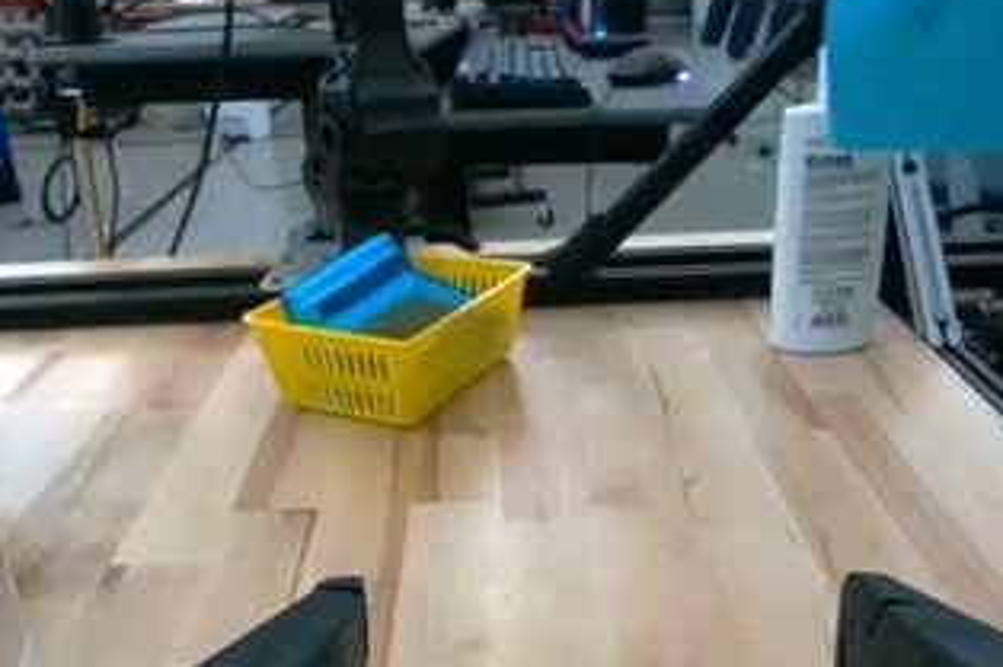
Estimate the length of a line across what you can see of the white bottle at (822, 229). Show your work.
True size: about 6.7 cm
Opposite edges: (776, 225), (884, 235)
Size in pixels = sqrt((884 - 776)^2 + (235 - 225)^2) = 108 px
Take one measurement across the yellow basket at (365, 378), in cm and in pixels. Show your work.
True size: about 15.7 cm
Opposite edges: (279, 384), (521, 302)
Size in pixels = sqrt((521 - 279)^2 + (384 - 302)^2) = 256 px
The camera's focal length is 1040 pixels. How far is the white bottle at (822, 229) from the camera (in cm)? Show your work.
Distance = focal length * true size / size in pixels = 1040 * 6.7 / 108 = 64.5 cm
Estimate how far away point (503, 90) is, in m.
1.23
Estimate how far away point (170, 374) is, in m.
0.67
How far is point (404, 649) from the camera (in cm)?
40.3
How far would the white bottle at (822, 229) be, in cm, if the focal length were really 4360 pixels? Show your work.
Distance = focal length * true size / size in pixels = 4360 * 6.7 / 108 = 270.5 cm
